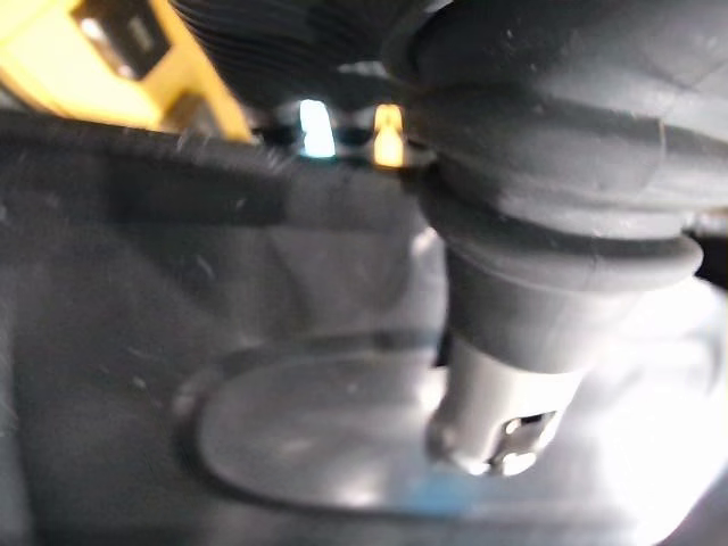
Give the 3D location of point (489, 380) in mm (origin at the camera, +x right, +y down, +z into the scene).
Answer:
(26, 23, 79)

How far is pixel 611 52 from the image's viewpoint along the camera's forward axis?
4.0cm

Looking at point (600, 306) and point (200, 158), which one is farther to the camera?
point (200, 158)

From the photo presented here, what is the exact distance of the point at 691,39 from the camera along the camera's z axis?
0.117ft

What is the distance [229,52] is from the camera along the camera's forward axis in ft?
0.293

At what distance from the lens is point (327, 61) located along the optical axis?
0.079m

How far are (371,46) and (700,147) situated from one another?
62 mm

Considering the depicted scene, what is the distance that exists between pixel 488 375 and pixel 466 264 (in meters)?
0.033

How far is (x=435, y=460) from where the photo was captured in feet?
0.338

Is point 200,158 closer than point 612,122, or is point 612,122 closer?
point 612,122

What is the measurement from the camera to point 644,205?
46 millimetres

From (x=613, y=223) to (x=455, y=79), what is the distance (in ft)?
0.104

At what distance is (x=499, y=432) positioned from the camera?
3.64 inches

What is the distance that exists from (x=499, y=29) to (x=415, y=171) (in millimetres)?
59

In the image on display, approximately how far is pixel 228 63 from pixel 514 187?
89 mm

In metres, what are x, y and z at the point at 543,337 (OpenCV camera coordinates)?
(0.029, 0.010, 0.060)

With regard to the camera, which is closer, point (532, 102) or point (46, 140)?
point (532, 102)

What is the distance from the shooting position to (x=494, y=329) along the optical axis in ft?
0.216

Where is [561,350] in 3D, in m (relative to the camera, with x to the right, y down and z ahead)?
(0.033, 0.012, 0.061)

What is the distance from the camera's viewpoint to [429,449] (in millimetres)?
108

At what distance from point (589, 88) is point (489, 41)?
0.014 meters
